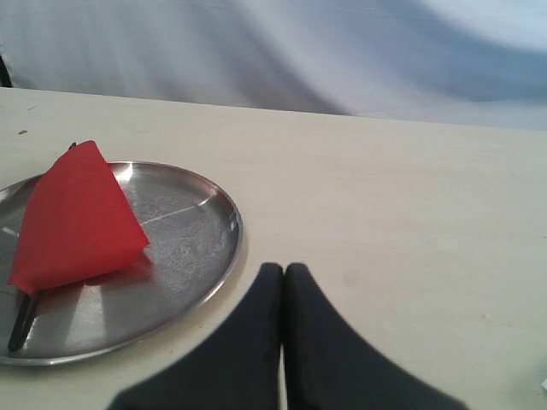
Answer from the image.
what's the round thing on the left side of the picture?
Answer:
a shiny metal tray
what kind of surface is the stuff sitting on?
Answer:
a pale wooden tabletop
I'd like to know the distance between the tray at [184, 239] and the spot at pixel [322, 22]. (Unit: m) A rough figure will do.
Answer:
0.75
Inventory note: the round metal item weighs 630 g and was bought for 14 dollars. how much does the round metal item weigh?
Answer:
630 g
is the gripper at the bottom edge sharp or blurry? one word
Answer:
blurry
